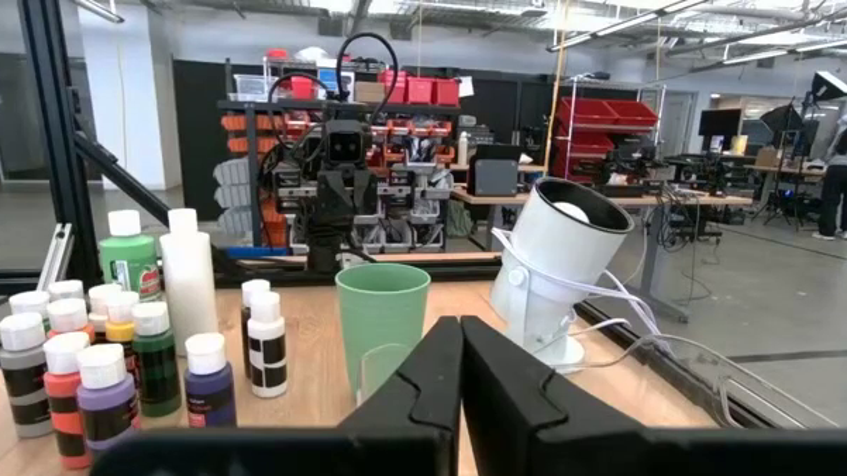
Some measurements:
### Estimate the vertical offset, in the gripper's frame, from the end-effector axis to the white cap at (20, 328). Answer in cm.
12.2 cm down

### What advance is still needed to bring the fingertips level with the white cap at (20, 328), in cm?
approx. 21.7 cm

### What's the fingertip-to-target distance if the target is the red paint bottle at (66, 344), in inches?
approx. 13.5 in

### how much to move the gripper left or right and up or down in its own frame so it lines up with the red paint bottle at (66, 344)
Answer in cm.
26.1 cm left, then 11.8 cm down

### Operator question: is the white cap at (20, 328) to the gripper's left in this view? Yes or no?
yes

